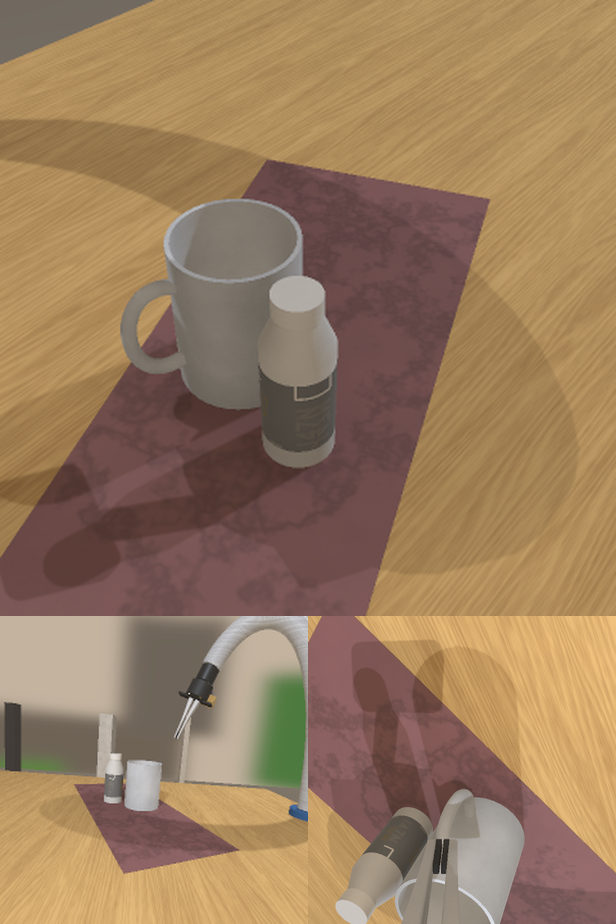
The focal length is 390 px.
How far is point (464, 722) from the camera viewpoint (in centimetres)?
32.9

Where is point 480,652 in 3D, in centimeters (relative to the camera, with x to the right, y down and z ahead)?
(1.4, -8.9, 29.5)

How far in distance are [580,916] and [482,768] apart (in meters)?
0.189

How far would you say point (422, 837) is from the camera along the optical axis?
0.380m

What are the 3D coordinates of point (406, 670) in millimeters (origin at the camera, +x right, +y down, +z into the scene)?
(-46, -83, 322)

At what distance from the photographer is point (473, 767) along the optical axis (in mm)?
348

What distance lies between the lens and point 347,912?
312 mm

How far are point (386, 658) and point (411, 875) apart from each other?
17.8cm

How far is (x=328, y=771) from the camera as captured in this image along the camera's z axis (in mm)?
412

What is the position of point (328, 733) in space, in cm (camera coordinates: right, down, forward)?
(-13.5, -3.7, 38.5)

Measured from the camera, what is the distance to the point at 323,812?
0.449 meters

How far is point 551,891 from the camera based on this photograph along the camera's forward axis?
0.392 metres

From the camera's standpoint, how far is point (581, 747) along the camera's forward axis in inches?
12.05

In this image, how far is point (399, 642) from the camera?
0.312 m
